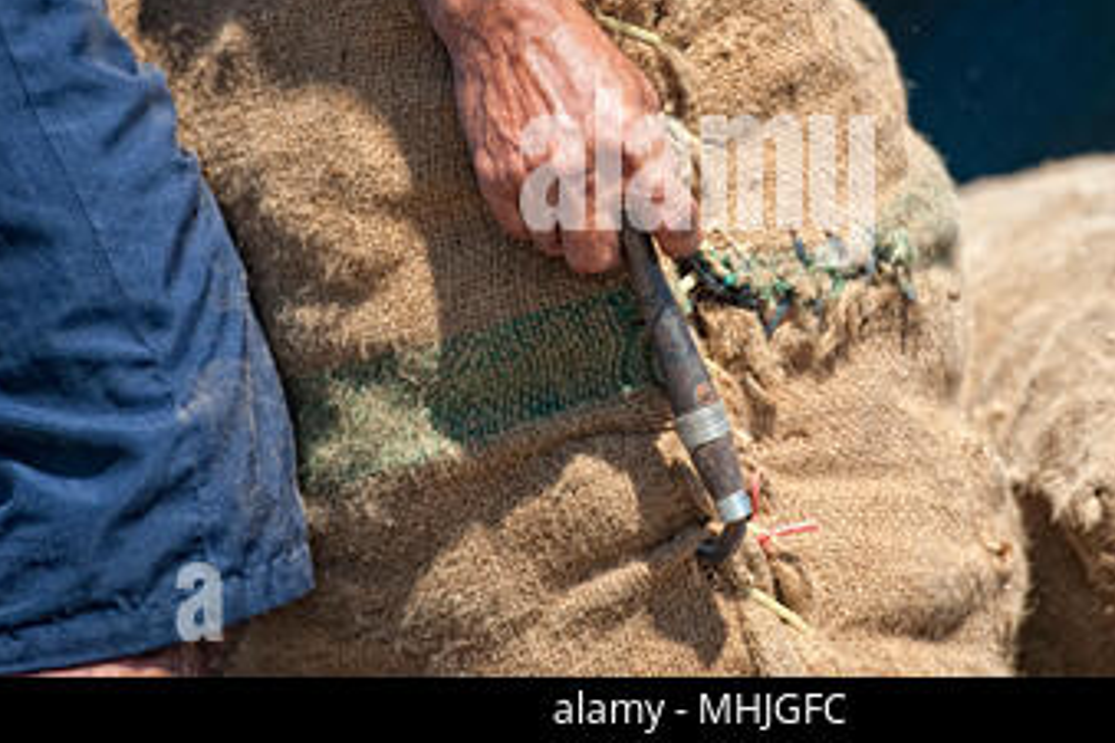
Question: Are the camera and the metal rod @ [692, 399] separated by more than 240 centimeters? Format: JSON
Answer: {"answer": false}

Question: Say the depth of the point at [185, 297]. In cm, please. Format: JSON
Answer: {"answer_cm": 107}

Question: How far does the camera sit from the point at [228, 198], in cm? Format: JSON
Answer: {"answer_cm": 116}

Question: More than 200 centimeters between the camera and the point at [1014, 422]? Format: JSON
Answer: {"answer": false}

